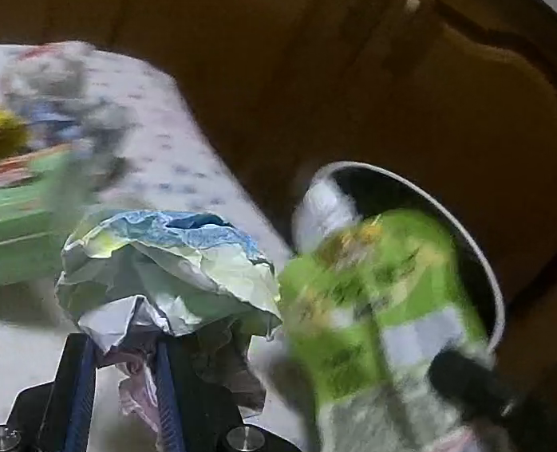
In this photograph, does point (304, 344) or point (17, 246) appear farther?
point (304, 344)

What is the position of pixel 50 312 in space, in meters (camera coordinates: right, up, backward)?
(-0.109, -0.043, -0.219)

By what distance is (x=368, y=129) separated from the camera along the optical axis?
29.36 inches

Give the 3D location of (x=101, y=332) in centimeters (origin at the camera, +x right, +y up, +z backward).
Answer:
(-4.3, -2.7, -11.5)

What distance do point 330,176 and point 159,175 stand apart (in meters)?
0.145

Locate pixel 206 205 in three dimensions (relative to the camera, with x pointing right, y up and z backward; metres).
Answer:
(-0.049, 0.014, -0.333)

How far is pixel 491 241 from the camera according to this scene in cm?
76.1

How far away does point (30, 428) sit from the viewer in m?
0.073

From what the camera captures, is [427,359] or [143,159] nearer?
[427,359]

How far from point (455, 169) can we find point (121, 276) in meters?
0.692

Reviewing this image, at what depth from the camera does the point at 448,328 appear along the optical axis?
183 mm

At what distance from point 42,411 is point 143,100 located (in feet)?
1.146

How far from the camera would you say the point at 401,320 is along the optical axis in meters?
0.193

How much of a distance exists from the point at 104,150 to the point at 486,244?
66.9cm

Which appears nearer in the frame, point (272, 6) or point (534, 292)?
point (272, 6)

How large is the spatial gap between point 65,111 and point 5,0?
77.8cm

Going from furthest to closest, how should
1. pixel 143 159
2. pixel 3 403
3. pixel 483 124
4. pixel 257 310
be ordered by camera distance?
pixel 483 124, pixel 143 159, pixel 3 403, pixel 257 310

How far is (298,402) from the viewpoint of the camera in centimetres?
25.6

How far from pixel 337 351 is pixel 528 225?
25.87 inches

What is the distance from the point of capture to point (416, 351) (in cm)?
18.8

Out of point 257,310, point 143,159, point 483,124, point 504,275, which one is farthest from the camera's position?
point 504,275

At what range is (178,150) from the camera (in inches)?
14.29

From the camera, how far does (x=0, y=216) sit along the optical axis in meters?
0.180
